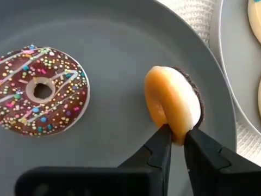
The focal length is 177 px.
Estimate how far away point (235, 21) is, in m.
0.176
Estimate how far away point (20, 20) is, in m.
0.105
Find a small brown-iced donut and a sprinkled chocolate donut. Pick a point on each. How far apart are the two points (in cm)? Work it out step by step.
Small brown-iced donut: at (172, 103), depth ≈ 9.3 cm
Sprinkled chocolate donut: at (35, 90), depth ≈ 10.0 cm
Difference in the image plane ≈ 7.8 cm
Depth difference = 10.0 - 9.3 = 0.7 cm
Total distance = sqrt(difference in the image plane^2 + depth difference^2) = sqrt(7.8^2 + 0.7^2) = 7.8 cm
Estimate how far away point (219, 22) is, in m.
0.154
